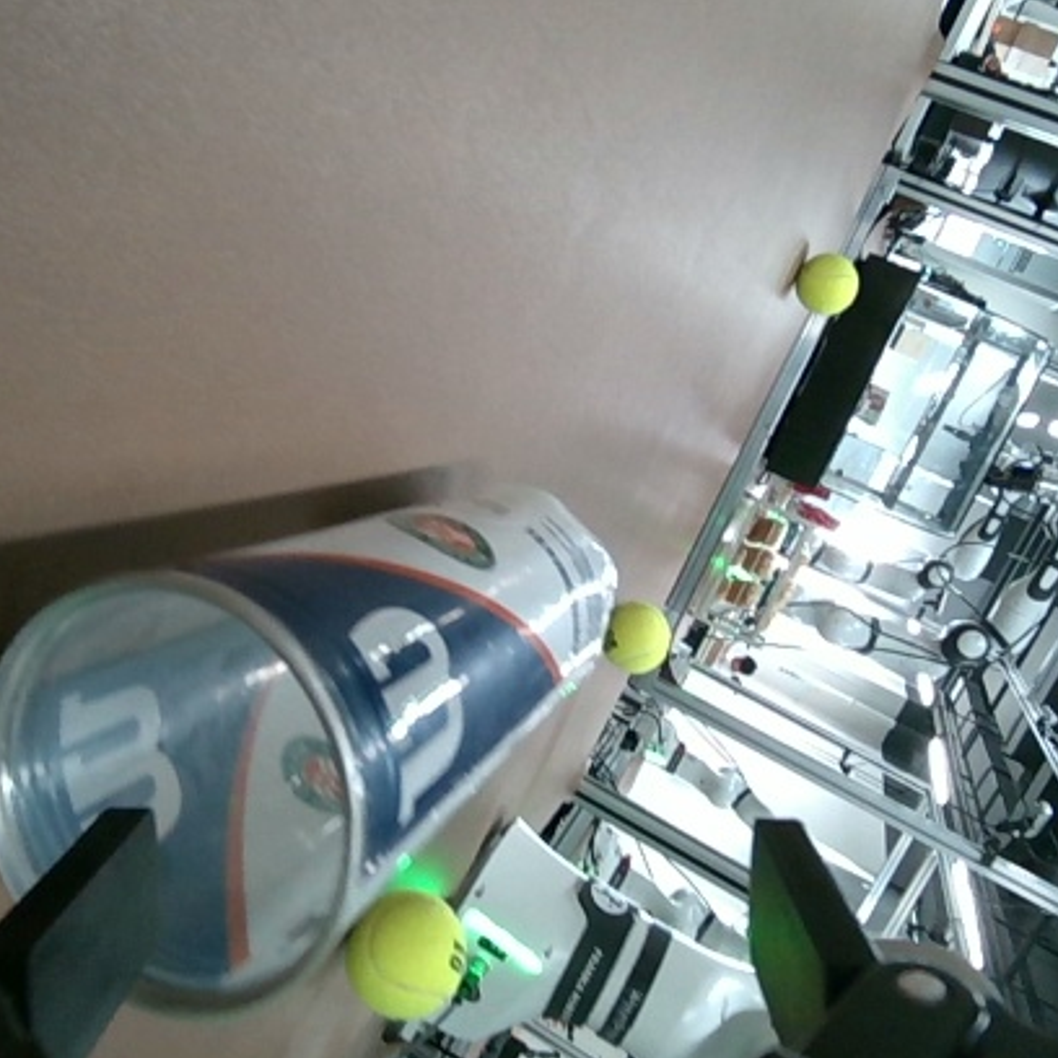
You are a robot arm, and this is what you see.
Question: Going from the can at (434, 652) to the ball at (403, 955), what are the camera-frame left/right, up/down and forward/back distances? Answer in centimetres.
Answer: left: 4.6, then down: 21.9, then forward: 34.2

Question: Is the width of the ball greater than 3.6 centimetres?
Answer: Yes.

